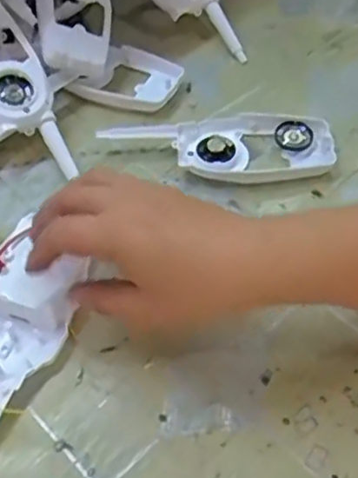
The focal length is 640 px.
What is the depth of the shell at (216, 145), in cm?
46.3
